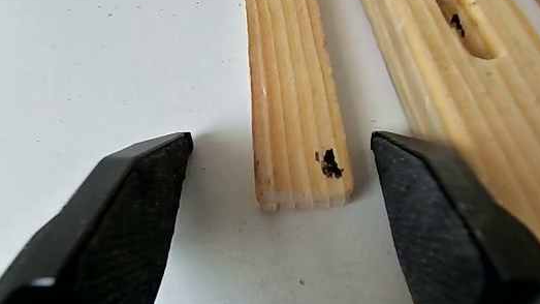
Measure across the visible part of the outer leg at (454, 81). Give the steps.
True span: about 4.5 cm
Endpoints: (406, 117), (531, 26)
Span in the image = sqrt((531 - 406)^2 + (117 - 26)^2) = 155 px
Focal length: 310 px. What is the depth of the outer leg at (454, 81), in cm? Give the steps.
Depth = focal length * true span / span in the image = 310 * 4.5 / 155 = 9.0 cm
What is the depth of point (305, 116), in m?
0.094
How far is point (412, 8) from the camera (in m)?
0.098
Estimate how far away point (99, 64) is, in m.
0.107
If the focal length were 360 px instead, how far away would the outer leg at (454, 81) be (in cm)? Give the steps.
Depth = focal length * true span / span in the image = 360 * 4.5 / 155 = 10.5 cm
